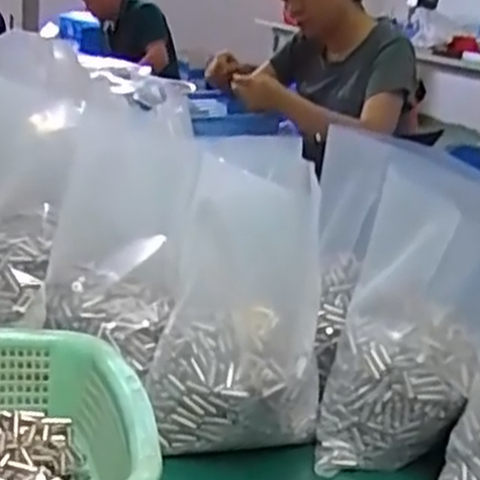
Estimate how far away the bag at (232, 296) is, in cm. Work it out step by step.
Edges: (232, 137), (232, 449)
Actual size ≈ 24.0 cm
Size in the image = 449 − 137 = 312 px
Focal length ≈ 740 px
Depth = focal length × actual size ÷ size in the image = 740 × 24.0 ÷ 312 = 56.9 cm
